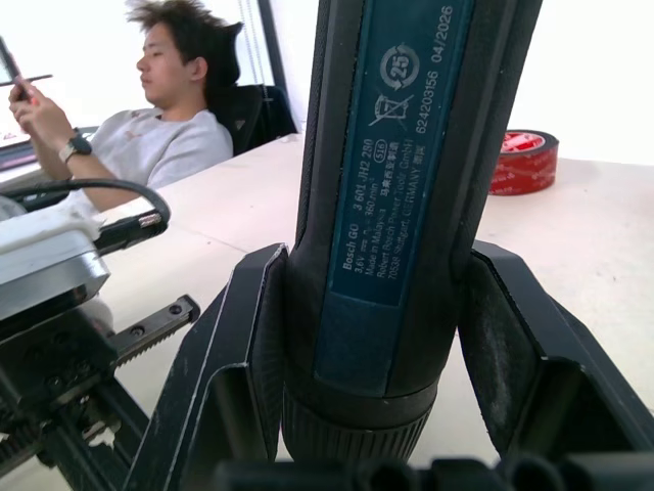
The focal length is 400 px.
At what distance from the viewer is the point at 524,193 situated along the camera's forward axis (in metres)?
0.44

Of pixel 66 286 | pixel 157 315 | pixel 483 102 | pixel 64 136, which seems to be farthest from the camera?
pixel 64 136

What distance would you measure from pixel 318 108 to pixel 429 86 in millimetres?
19

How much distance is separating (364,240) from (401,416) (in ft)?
0.14

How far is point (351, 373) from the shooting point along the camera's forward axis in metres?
0.08

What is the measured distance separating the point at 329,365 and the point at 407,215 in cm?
3.5

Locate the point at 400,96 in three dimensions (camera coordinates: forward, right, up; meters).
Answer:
(0.062, 0.011, 0.023)

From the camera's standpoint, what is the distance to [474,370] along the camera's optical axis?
0.08 metres

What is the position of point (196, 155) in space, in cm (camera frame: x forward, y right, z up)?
(90.6, -29.4, 19.6)

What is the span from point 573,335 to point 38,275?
4.89 inches

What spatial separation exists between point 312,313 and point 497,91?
0.05 meters

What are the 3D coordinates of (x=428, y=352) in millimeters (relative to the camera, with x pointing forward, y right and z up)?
(81, 21, -22)

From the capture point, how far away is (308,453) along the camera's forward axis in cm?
9.1

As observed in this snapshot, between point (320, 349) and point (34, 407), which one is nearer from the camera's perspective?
point (320, 349)

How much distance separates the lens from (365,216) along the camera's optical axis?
68 millimetres

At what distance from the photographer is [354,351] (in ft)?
0.26

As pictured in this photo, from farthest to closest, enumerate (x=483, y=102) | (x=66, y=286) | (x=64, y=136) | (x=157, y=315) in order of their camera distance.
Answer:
(x=64, y=136) → (x=157, y=315) → (x=66, y=286) → (x=483, y=102)

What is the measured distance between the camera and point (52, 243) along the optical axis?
0.360ft

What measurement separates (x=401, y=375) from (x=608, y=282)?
0.28 metres

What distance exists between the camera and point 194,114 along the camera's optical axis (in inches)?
36.22

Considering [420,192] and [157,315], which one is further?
[157,315]

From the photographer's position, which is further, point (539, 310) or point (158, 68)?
point (158, 68)

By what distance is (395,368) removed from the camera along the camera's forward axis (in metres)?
0.08
